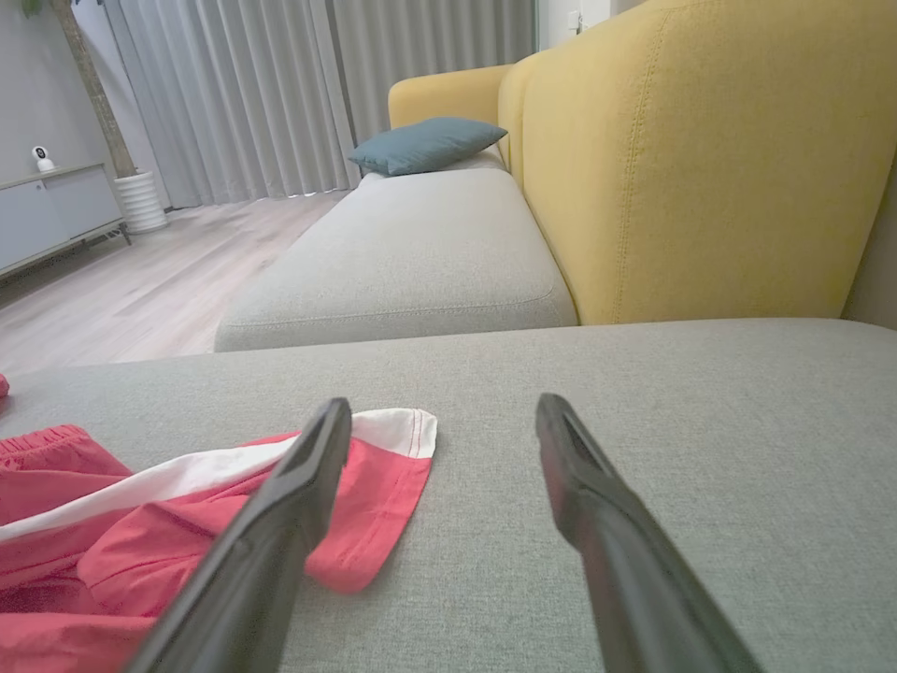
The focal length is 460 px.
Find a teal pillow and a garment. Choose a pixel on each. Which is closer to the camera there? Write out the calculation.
Teal pillow: pixel (418, 148), depth ≈ 161.3 cm
Garment: pixel (44, 548), depth ≈ 22.7 cm
Compare the depths: 22.7 < 161.3
Closer to the camera: garment
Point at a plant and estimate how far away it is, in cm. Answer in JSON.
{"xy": [106, 127], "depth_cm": 294.2}
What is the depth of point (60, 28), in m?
2.776
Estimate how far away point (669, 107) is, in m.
0.463
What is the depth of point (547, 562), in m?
0.240
